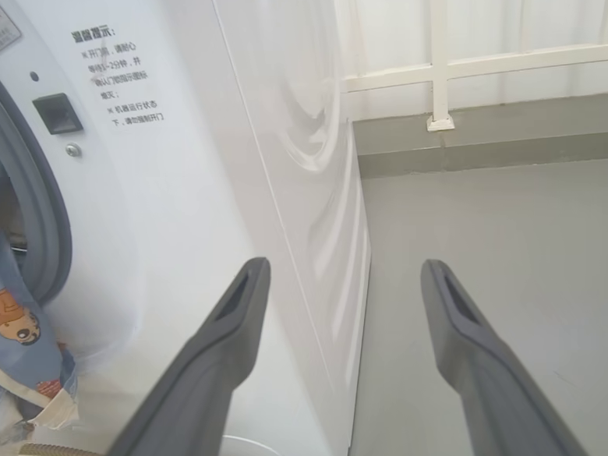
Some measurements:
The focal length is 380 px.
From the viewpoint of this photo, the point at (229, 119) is 22.6 cm away.
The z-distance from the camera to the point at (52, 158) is 25.9 cm.
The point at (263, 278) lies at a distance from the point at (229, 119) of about 14.8 cm.
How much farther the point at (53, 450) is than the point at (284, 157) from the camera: 11.2 cm.
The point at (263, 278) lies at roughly 10.3 cm from the camera.
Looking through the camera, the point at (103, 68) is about 19.3 cm away.
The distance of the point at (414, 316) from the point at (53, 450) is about 52.9 cm.
